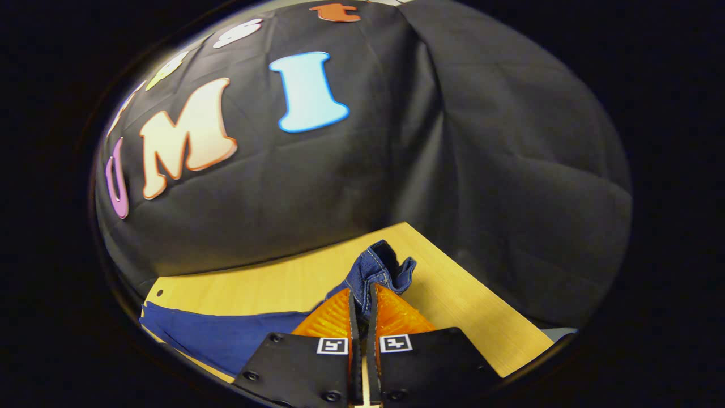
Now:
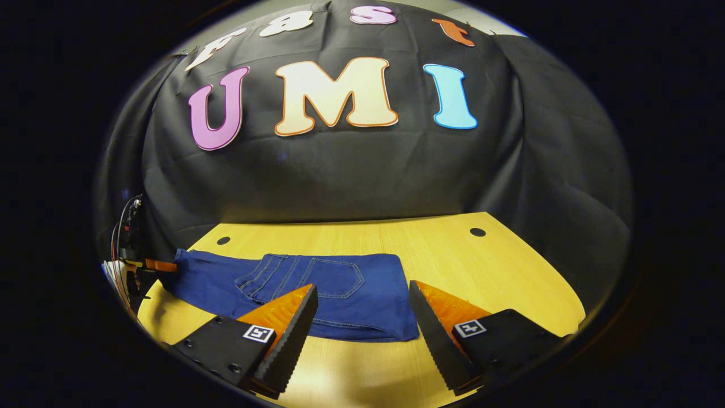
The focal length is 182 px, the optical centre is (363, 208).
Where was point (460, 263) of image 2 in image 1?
hidden
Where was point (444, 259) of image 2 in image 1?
hidden
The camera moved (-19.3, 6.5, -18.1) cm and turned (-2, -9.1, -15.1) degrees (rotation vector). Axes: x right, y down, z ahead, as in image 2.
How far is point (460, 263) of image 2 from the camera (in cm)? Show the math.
Same point in image 1: hidden, so can't triangulate
Depth by eye ≈ 39.0 cm
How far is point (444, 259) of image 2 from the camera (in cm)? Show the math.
Same point in image 1: hidden, so can't triangulate
Depth by eye ≈ 41.4 cm
